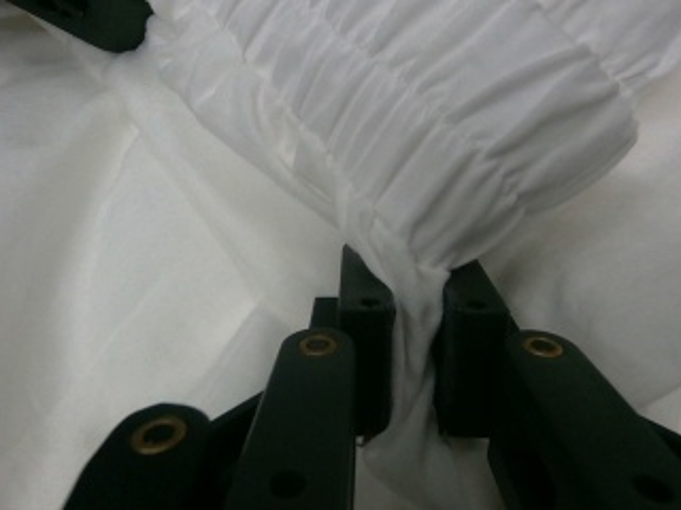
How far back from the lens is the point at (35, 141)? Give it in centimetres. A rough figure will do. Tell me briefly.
The depth of the point at (35, 141) is 15 cm.

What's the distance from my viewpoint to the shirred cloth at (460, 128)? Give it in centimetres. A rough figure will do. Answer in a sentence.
The shirred cloth at (460, 128) is at a depth of 9 cm.

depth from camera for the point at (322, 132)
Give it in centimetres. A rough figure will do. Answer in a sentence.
The estimated depth of the point at (322, 132) from the camera is 10 cm.

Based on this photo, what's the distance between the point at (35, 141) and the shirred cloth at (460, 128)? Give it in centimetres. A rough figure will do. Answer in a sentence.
The direct distance between the point at (35, 141) and the shirred cloth at (460, 128) works out to 14 cm.

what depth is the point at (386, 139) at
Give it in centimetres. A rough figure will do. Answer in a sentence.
Seen from the camera, the point at (386, 139) lies at a depth of 9 cm.

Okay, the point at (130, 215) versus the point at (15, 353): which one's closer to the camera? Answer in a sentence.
Of the point at (130, 215) and the point at (15, 353), the camera is closer to the point at (15, 353).

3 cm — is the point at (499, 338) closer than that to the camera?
No

